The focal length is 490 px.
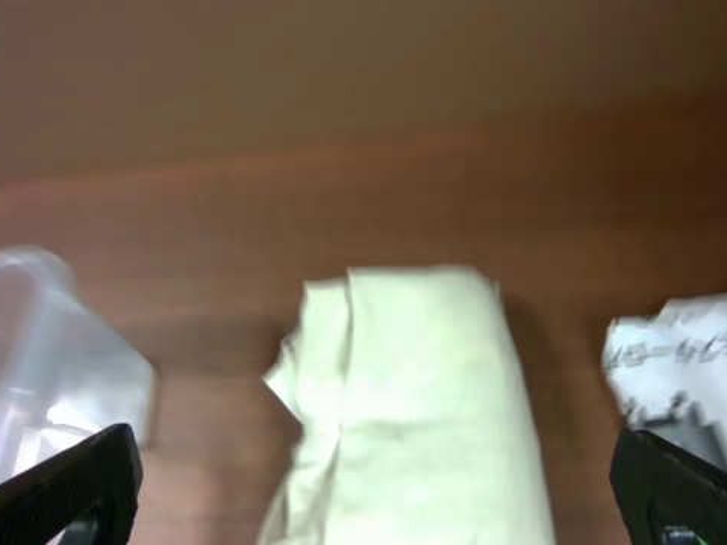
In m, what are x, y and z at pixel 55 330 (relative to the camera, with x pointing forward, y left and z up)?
(0.274, 0.167, -0.032)

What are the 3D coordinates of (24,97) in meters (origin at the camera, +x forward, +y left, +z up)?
(0.435, 0.292, 0.151)

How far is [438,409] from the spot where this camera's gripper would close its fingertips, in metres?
0.19

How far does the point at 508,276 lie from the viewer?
37.7 centimetres

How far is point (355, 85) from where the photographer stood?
0.43 meters

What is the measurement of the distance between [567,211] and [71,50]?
1.368 feet

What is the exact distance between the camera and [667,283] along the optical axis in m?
0.35

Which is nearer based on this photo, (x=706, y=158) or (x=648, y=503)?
(x=648, y=503)

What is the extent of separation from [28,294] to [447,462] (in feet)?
0.91

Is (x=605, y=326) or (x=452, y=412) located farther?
(x=605, y=326)

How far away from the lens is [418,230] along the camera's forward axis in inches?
16.25

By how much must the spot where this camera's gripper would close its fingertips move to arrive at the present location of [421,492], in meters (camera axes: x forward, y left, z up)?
(0.157, -0.026, -0.079)

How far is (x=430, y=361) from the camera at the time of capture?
289 mm

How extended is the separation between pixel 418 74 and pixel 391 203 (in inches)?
4.46

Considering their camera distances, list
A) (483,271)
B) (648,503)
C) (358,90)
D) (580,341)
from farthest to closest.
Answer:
1. (358,90)
2. (483,271)
3. (580,341)
4. (648,503)

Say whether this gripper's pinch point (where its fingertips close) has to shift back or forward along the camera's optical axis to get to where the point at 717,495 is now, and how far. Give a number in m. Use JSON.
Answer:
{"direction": "back", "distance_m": 0.029}

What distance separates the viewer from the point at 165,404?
1.233ft

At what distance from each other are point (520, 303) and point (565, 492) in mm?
132

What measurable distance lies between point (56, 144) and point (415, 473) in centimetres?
45.6

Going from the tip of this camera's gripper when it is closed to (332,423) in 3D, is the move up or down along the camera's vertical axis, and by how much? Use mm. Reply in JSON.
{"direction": "down", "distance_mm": 55}

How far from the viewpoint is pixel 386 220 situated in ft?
1.39

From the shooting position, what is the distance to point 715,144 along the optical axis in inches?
16.01

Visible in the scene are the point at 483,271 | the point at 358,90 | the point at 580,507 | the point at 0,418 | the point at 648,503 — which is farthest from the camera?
the point at 358,90

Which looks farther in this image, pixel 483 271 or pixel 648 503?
pixel 483 271

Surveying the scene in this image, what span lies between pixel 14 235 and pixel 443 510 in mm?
481

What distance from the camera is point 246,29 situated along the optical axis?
0.38 m

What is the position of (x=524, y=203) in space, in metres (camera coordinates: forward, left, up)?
(0.409, -0.137, 0.058)
